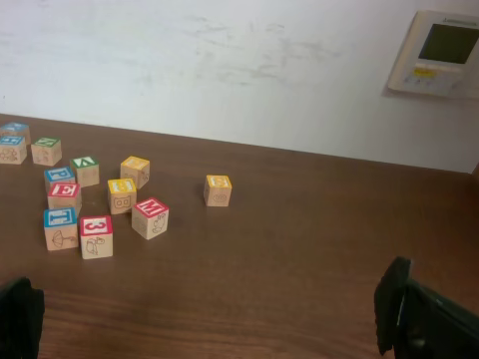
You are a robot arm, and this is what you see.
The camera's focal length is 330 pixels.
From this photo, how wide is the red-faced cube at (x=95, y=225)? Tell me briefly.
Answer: About 2.9 cm.
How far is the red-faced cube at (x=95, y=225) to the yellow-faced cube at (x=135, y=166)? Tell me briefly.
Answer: Looks like 13.2 cm.
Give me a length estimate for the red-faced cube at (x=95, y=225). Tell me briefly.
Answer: It's 4.1 cm long.
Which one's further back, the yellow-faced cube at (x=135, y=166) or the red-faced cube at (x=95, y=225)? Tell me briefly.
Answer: The yellow-faced cube is farther.
